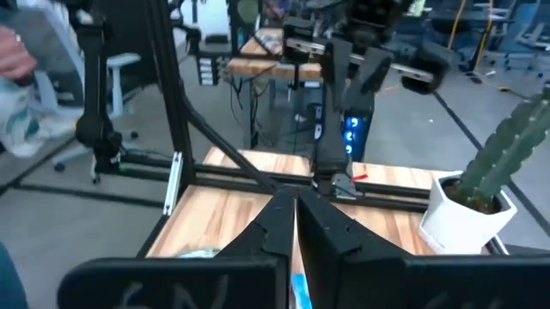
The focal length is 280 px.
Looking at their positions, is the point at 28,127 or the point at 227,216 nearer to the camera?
the point at 227,216

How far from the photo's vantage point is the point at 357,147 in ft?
6.797

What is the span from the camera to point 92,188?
1.932 meters

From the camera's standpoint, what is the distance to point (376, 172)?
2.661 ft

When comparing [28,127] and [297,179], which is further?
[28,127]

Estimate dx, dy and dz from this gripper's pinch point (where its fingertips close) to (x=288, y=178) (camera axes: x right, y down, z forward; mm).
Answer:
(30, 55, 649)

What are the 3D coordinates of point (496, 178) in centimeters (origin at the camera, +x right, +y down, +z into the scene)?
(39.5, 4.7, 49.2)

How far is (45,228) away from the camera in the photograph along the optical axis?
1.639 metres

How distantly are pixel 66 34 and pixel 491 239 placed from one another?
2.086 m

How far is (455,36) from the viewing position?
12.901 feet

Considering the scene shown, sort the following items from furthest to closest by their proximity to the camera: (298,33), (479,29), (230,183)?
(479,29), (230,183), (298,33)

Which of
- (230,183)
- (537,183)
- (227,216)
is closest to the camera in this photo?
(227,216)

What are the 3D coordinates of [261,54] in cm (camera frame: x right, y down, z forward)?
(-7.1, -58.7, 169.2)

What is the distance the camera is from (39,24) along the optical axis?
1581 millimetres

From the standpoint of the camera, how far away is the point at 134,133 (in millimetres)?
2430

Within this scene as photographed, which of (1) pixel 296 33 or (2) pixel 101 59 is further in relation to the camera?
(2) pixel 101 59

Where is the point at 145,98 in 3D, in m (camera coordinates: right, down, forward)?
(-1.407, -0.587, 3.075)

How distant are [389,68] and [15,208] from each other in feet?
7.669

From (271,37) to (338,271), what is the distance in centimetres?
216.0

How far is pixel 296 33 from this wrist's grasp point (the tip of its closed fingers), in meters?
0.267

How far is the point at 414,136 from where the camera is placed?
2577mm

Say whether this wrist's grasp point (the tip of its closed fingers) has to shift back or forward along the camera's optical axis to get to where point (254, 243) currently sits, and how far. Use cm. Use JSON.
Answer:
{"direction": "back", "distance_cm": 4.6}

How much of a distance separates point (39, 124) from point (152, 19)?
2.552m

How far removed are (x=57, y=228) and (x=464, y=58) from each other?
16.859 feet

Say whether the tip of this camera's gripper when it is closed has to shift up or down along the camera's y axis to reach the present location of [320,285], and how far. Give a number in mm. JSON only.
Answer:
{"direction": "down", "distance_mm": 18}

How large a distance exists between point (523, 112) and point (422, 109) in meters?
2.936

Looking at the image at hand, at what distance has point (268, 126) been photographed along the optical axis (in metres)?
2.488
